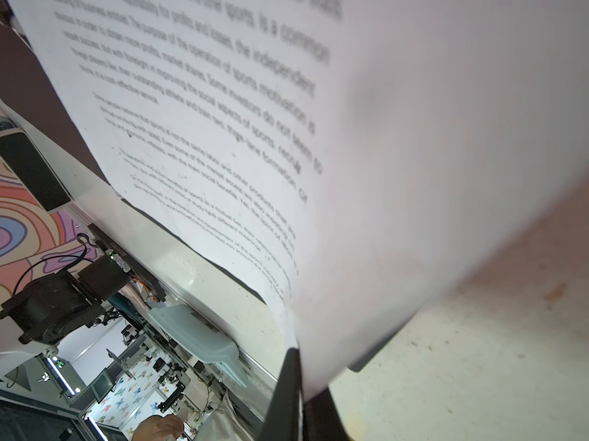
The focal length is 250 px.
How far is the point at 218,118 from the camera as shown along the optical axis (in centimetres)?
8.7

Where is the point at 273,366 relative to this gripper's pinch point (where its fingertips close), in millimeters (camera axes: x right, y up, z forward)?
(-24, -101, 181)

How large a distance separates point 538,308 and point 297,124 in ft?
0.254

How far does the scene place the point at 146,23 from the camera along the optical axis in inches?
3.15

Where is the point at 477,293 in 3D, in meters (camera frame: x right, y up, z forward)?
(0.053, -0.020, 0.071)

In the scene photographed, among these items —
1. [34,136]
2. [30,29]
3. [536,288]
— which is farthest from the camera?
[34,136]

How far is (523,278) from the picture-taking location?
61mm

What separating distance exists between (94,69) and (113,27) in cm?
3.6

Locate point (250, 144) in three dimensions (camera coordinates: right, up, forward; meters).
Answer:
(-0.015, 0.024, 0.085)

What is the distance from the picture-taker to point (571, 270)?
54 millimetres

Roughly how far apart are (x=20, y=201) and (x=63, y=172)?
0.328 metres

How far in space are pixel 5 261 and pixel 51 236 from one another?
0.292 feet

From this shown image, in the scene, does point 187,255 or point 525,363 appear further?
point 187,255

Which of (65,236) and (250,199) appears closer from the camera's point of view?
(250,199)

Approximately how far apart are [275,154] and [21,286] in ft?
2.808

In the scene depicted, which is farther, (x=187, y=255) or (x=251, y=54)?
(x=187, y=255)

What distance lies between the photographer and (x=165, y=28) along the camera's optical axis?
77mm

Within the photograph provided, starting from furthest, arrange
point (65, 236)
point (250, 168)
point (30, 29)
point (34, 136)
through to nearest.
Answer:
point (65, 236), point (34, 136), point (30, 29), point (250, 168)

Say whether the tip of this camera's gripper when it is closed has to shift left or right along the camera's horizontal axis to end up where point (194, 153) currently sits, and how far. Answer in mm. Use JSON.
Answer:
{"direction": "left", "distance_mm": 44}

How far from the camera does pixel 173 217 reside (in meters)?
0.168

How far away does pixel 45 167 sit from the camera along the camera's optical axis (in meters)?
0.387

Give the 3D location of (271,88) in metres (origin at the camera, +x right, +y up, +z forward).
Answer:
(-0.006, 0.033, 0.067)

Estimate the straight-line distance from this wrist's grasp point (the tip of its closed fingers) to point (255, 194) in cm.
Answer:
6.2

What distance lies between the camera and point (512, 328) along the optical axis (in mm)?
71

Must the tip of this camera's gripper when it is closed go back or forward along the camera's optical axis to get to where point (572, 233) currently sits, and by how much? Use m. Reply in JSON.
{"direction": "back", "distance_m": 0.044}

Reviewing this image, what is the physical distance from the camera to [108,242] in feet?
1.463

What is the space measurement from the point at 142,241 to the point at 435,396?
322 mm
